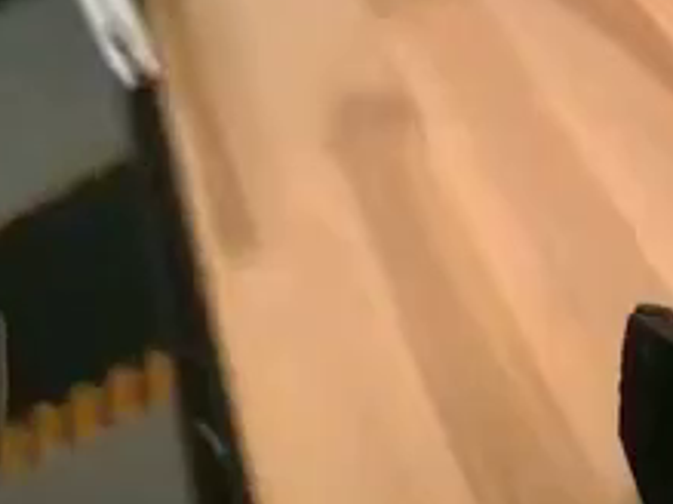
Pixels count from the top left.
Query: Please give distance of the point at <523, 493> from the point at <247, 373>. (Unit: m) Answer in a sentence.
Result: The straight-line distance between the point at <523, 493> and the point at <247, 373> is 0.107 metres.
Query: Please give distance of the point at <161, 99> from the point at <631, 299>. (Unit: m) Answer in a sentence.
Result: The straight-line distance between the point at <161, 99> and the point at <631, 299> is 0.238 metres.
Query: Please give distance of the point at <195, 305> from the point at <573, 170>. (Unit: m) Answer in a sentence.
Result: The straight-line distance between the point at <195, 305> and the point at <573, 170> is 0.147 metres.
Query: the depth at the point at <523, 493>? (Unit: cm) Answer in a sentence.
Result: The estimated depth of the point at <523, 493> from the camera is 30.0 centimetres.
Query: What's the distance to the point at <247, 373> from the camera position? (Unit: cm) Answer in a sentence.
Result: The point at <247, 373> sits 35.8 centimetres from the camera.
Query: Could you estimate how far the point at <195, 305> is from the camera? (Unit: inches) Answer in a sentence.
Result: The distance between the lens and the point at <195, 305> is 15.1 inches.
